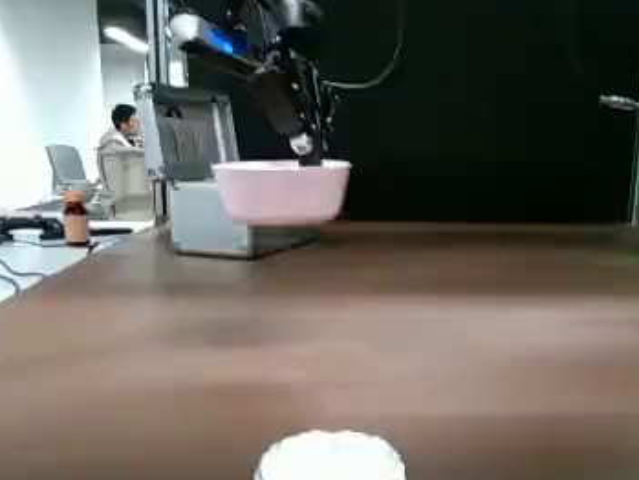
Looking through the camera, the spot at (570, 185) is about 5.6 feet away.
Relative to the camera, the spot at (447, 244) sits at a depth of 4.4 feet.
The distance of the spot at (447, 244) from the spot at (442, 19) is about 1.9 feet.
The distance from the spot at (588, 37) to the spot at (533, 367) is 4.2 feet.
